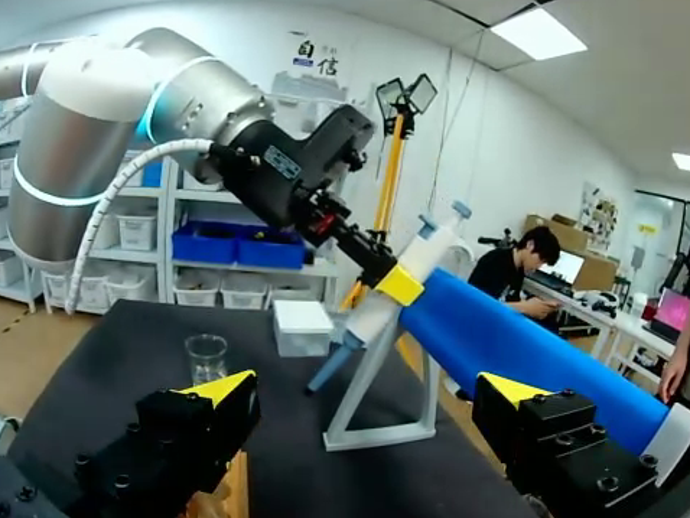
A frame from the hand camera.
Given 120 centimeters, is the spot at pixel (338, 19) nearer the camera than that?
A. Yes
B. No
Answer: B. No
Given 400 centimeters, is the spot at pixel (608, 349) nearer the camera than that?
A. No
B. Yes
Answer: B. Yes
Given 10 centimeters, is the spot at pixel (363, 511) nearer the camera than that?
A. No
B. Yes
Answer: A. No
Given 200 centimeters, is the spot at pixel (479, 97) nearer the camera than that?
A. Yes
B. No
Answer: B. No
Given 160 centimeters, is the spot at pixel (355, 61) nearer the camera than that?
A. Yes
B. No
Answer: B. No
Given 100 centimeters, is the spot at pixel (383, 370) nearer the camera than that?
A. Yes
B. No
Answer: A. Yes
